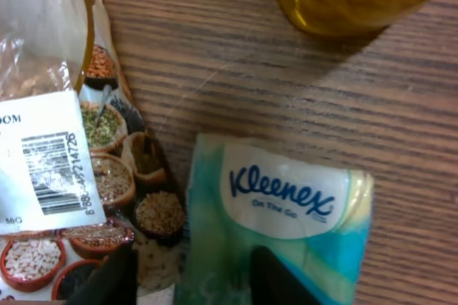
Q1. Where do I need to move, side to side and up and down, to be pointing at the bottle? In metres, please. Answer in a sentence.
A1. Move the gripper 0.036 m to the right and 0.070 m up.

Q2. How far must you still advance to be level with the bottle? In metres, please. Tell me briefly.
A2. Something like 0.020 m.

